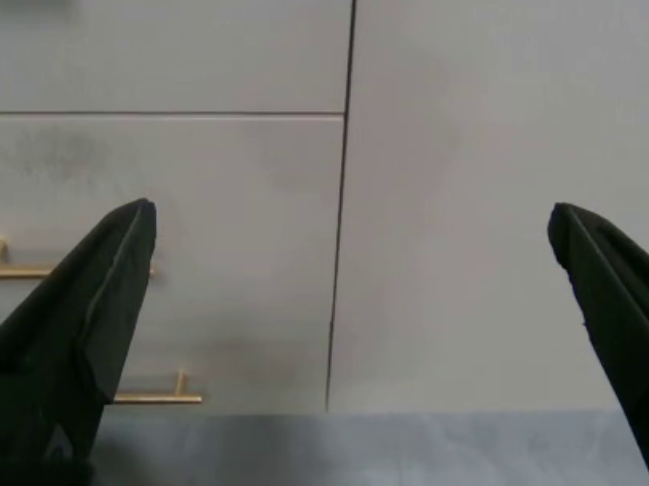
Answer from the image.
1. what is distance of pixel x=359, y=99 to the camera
~28.2 centimetres
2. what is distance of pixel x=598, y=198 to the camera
~35.2 centimetres
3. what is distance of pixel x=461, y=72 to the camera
~26.9 centimetres
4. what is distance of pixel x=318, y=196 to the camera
~34.1 centimetres
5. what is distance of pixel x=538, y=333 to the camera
~50.9 centimetres
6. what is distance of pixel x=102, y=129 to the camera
~29.1 centimetres
